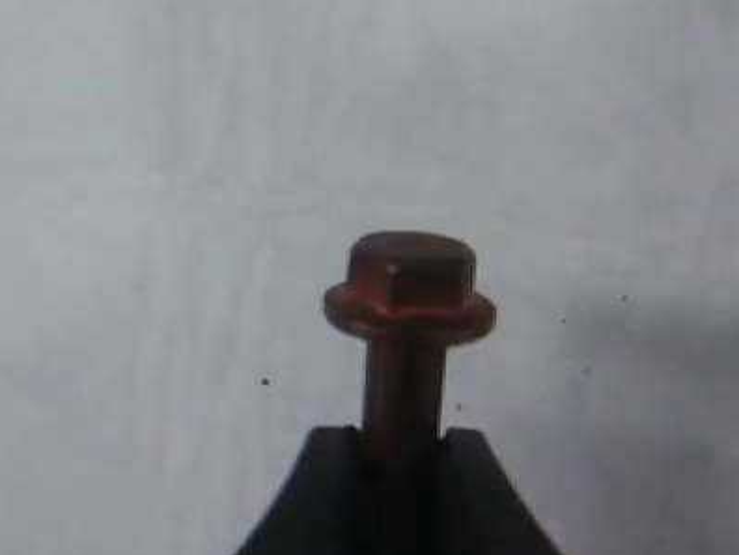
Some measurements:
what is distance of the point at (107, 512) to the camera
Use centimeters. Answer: 23.1 centimeters.
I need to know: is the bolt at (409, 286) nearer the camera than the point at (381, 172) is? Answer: Yes.
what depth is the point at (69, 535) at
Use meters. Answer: 0.236 meters.
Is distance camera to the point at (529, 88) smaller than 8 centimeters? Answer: No.
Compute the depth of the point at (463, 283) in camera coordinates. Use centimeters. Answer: 9.9 centimeters.
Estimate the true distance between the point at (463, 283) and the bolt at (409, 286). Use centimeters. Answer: 0.6 centimeters.
